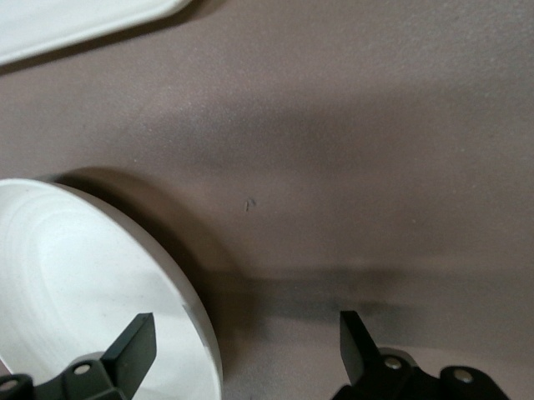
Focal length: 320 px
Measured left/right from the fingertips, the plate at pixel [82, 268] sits 11.0 centimeters left.
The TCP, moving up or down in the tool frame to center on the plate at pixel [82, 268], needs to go 1.1 centimeters up.
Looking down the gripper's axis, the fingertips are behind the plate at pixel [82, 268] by 4.6 centimeters.
